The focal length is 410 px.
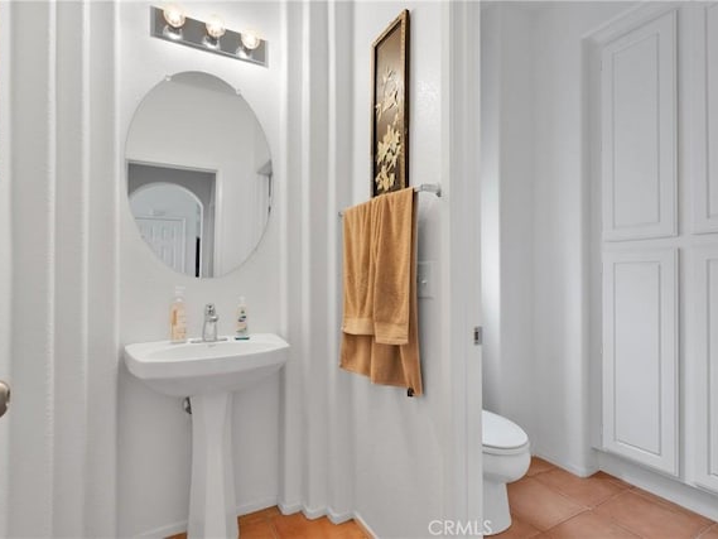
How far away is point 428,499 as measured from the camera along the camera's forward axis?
4.57 feet

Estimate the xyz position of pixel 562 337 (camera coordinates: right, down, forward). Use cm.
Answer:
(116, 39, 234)

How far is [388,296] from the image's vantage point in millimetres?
1479

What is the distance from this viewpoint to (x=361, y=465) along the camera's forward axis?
1819 mm

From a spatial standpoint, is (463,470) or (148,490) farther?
(148,490)

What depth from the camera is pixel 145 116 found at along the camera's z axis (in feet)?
5.83

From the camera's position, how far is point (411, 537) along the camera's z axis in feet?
4.81

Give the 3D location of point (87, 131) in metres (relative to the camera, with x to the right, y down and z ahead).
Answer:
(-1.02, -0.52, 1.58)

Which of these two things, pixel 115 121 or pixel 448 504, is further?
pixel 115 121

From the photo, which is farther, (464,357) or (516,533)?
(516,533)

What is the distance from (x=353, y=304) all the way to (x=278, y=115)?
1.03 m

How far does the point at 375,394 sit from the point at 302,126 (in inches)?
50.2

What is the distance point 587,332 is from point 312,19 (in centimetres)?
213

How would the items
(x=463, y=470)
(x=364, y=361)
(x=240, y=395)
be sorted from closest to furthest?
(x=463, y=470)
(x=364, y=361)
(x=240, y=395)

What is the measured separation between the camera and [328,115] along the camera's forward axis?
1.96 m

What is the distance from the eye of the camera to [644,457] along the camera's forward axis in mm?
2015

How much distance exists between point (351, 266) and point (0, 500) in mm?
1330

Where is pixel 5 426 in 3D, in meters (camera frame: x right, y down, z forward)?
(-1.10, 0.49, 1.31)

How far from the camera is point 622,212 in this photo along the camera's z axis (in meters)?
2.15

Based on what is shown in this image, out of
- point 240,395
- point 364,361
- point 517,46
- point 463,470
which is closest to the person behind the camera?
point 463,470

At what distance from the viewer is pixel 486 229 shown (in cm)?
250

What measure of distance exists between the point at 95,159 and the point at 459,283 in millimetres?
1457

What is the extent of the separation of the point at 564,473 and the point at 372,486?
1.22 meters
